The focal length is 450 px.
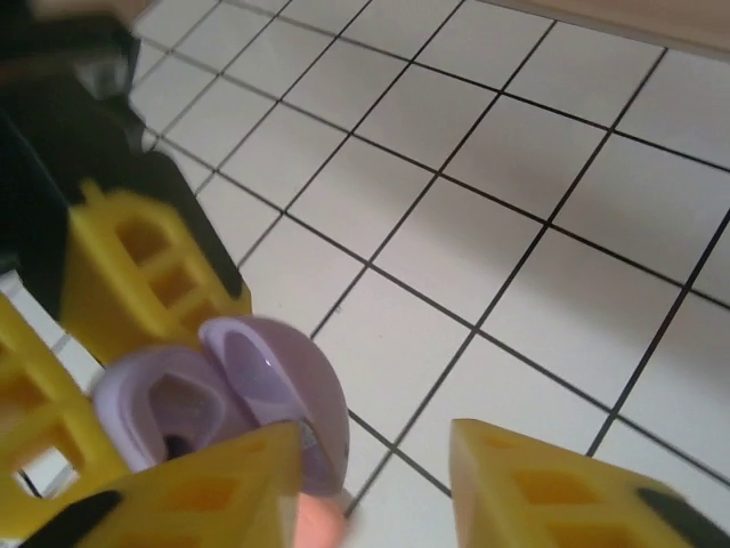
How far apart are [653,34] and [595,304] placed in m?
0.263

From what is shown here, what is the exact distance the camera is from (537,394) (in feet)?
0.965

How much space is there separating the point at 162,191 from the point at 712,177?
378mm

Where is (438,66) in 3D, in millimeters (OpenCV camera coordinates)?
(72, -206, 435)

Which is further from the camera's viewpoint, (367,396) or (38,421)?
(367,396)

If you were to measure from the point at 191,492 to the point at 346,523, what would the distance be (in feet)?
0.823

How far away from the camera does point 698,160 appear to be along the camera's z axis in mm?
334

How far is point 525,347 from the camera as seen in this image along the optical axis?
0.308m

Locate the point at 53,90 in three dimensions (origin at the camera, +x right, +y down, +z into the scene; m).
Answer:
(-0.061, -0.037, 0.088)

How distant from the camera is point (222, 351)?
0.300ft

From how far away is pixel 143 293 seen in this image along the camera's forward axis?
92 mm

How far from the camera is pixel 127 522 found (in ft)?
0.189

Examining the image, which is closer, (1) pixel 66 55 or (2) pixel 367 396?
(1) pixel 66 55

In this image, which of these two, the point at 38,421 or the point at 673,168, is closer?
the point at 38,421

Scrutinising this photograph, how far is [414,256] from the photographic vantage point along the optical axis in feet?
1.174

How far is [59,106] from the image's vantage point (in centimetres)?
8.8

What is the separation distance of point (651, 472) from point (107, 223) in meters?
0.306
